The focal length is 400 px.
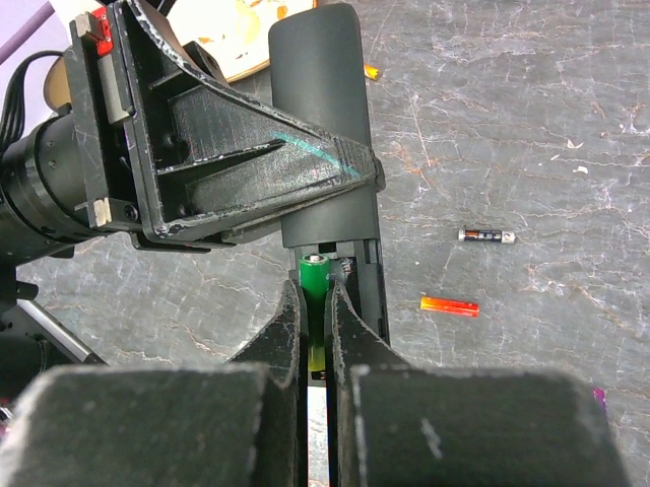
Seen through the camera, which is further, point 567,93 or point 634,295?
point 567,93

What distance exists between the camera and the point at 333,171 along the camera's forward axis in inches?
5.63

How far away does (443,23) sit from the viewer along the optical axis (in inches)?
16.14

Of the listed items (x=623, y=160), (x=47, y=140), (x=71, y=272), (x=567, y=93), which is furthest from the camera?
(x=71, y=272)

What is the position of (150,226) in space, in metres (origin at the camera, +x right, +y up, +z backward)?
(-0.063, 0.006, -0.145)

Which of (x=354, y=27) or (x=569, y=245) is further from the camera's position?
(x=569, y=245)

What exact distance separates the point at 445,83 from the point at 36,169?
0.347 m

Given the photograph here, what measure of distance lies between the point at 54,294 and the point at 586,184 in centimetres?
51.8

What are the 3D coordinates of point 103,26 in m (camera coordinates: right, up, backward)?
(-0.089, 0.088, -0.158)

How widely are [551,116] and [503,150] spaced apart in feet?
0.174

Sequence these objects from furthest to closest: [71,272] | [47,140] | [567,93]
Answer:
[71,272]
[567,93]
[47,140]

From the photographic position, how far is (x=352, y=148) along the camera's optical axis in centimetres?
14.2

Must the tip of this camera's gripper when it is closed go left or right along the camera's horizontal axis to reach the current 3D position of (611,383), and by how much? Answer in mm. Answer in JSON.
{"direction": "right", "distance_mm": 27}

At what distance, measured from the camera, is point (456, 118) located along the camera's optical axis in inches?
14.52

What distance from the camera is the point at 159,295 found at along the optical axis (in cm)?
38.3

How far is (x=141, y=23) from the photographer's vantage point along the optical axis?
154mm

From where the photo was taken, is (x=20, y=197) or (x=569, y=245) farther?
(x=569, y=245)

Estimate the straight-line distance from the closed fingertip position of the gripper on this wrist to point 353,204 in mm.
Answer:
36

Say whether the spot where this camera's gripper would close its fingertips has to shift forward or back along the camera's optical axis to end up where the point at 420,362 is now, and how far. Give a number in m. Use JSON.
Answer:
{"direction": "forward", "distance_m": 0.155}

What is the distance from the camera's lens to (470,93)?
0.374 m

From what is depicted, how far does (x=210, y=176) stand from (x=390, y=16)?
1.218 ft

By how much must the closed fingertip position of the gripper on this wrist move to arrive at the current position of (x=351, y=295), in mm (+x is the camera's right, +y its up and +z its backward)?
(13, -1, 0)

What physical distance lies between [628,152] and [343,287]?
313 millimetres

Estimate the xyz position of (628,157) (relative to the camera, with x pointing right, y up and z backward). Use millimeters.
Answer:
(247, 70, -318)

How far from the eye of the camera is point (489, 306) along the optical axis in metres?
0.305

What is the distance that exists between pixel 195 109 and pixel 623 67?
37.8 centimetres

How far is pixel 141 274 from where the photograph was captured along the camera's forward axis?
1.304 ft
